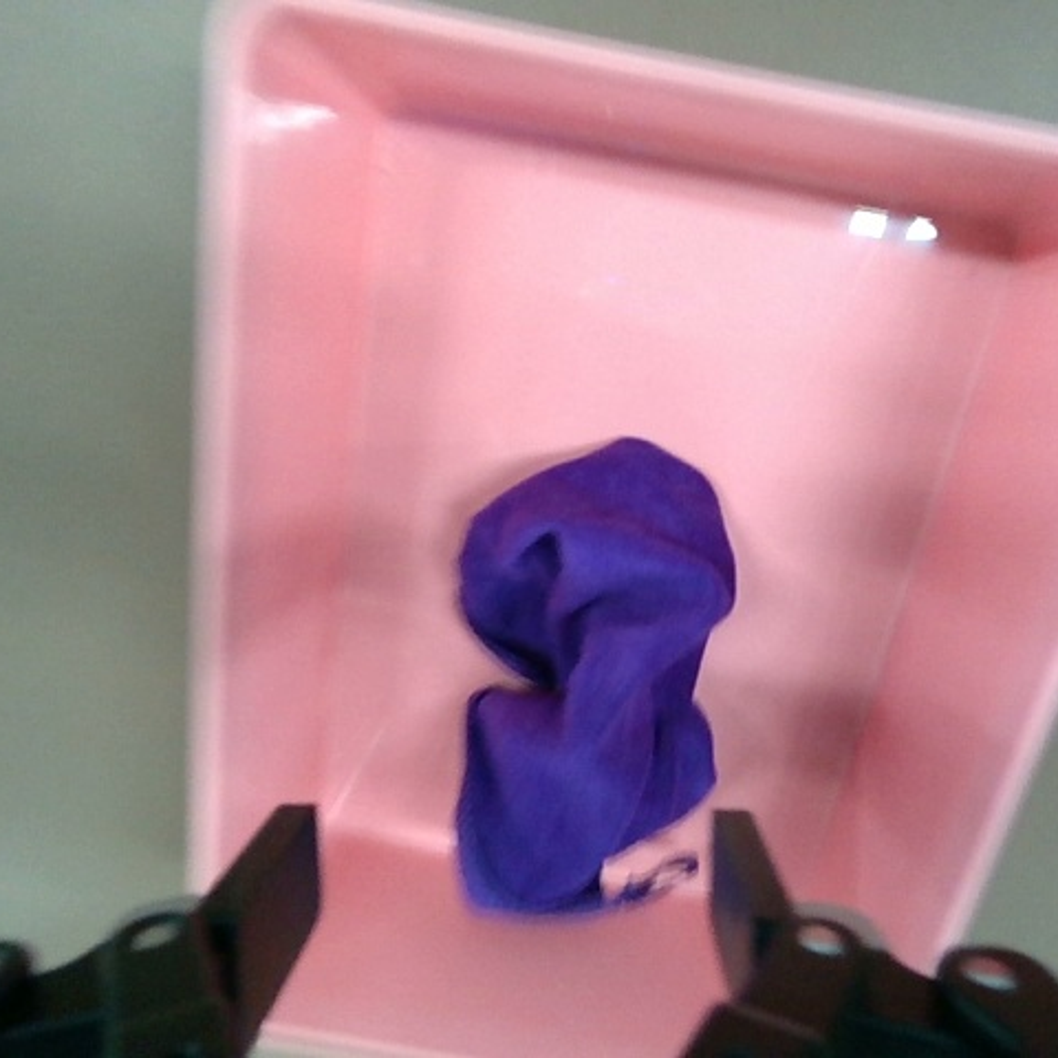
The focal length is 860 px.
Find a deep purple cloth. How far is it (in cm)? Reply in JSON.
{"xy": [600, 563], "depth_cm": 28.1}
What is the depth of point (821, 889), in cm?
36.4
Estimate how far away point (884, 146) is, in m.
0.216
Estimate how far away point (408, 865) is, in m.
0.372
